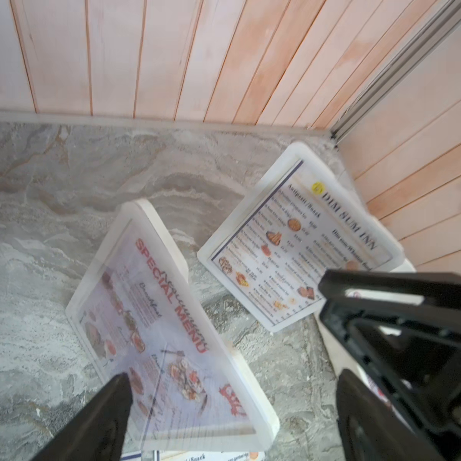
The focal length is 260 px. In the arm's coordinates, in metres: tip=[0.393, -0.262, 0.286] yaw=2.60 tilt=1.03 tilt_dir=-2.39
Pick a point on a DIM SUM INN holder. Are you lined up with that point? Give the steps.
DIM SUM INN holder: at (297, 247)
Where the gripper would land if it went straight down: (163, 384)
Gap right in the image ≈ 0.142 m
Gap up in the image ≈ 0.136 m
Image right, in the arm's axes = (cos(yaw), sin(yaw)) = (cos(2.60), sin(2.60)) = (-0.857, 0.516)
Image up, in the arm's axes = (-sin(yaw), cos(yaw)) = (-0.516, -0.857)
Move = gap right · image right + gap up · image up = 0.142 · (-0.857, 0.516) + 0.136 · (-0.516, -0.857) = (-0.192, -0.043) m
Goal = tip + move = (0.393, -0.262) + (-0.192, -0.043) = (0.201, -0.305) m
Length of the move = √((-0.192)² + (-0.043)²) = 0.197 m
Lined up (within 0.02 m)? 0.197 ≥ 0.02, so no
